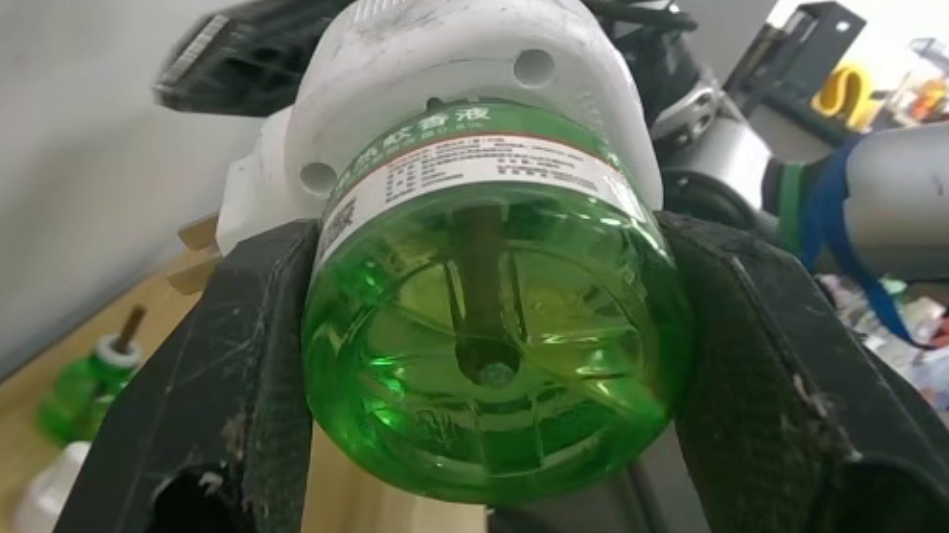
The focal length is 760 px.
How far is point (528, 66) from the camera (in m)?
0.106
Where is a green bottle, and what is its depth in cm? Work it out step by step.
Pixel: (501, 324)
Edge pixels: (307, 302), (687, 302)
Size in pixels = 687 - 307 = 380 px
True size: about 4.0 cm
Depth = focal length * true size / size in pixels = 760 * 4.0 / 380 = 8.0 cm
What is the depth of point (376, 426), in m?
0.085
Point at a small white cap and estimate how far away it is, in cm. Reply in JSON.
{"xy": [45, 497], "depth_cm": 28.2}
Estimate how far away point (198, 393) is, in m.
0.063
